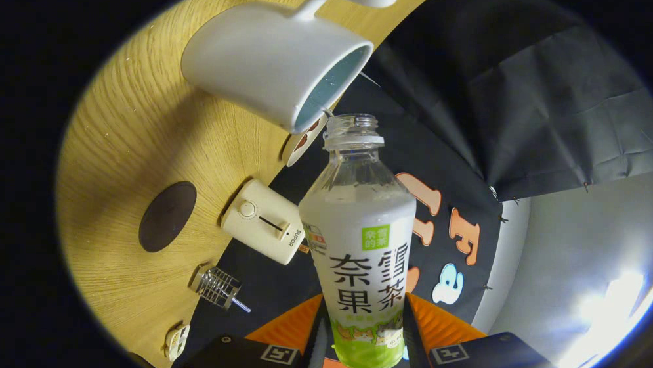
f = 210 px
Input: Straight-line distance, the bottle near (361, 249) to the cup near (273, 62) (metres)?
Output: 0.097 metres
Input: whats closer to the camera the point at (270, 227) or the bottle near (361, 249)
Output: The bottle near (361, 249)
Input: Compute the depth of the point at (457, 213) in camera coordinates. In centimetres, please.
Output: 95.9 centimetres
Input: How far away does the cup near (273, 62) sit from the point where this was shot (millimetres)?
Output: 75 millimetres
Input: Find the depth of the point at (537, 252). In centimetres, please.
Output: 153.6 centimetres
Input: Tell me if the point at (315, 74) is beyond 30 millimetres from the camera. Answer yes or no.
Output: Yes
